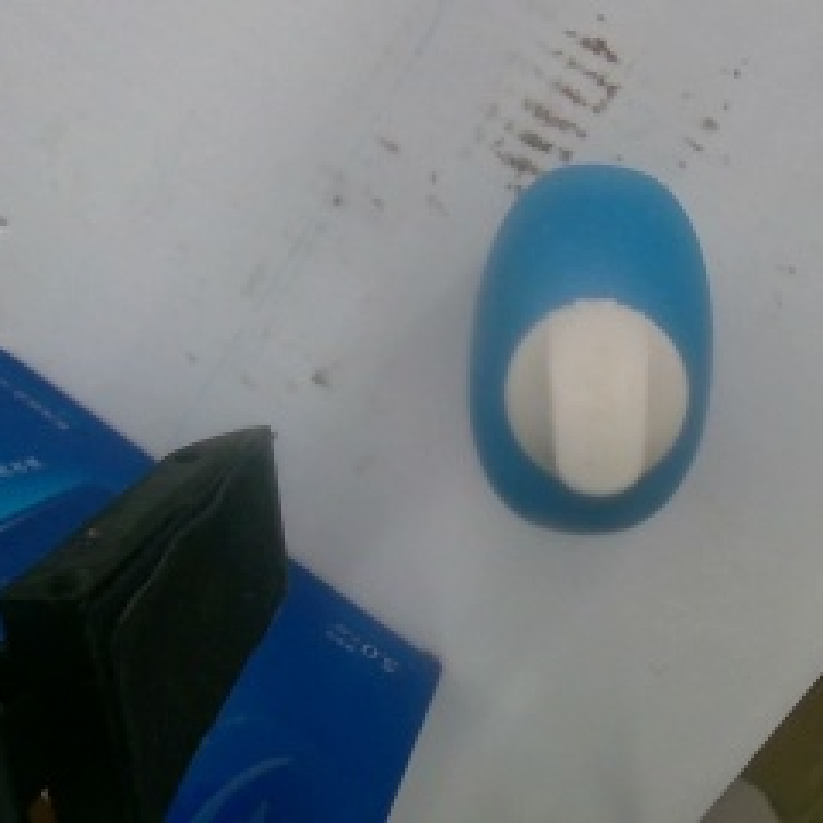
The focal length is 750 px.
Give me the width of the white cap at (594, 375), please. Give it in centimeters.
roughly 3.2 cm
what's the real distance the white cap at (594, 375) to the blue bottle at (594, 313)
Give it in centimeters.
Just about 1.4 cm.
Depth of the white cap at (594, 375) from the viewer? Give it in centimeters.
It's roughly 12.4 cm from the lens.
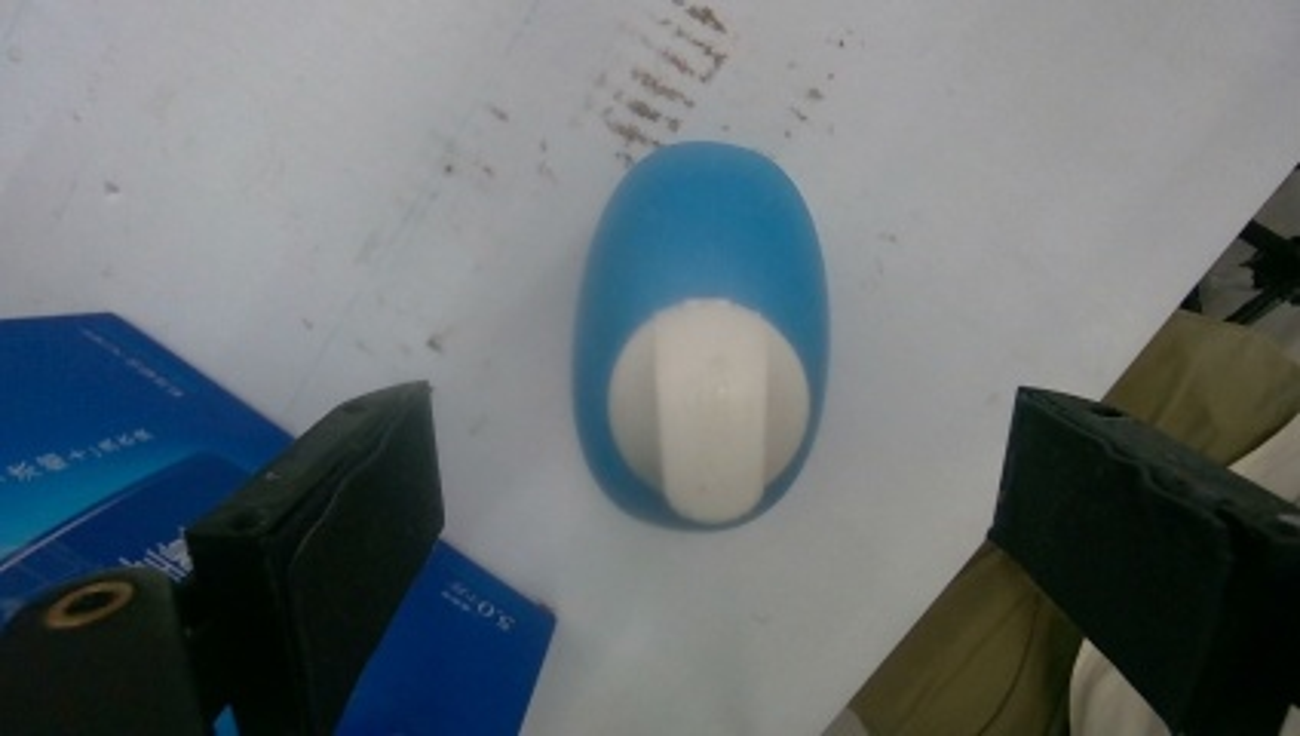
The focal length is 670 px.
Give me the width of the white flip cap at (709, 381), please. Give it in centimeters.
roughly 3.1 cm
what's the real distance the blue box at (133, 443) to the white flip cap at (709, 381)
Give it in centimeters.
Just about 23.6 cm.
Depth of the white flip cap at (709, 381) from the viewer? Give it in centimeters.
It's roughly 9.9 cm from the lens.
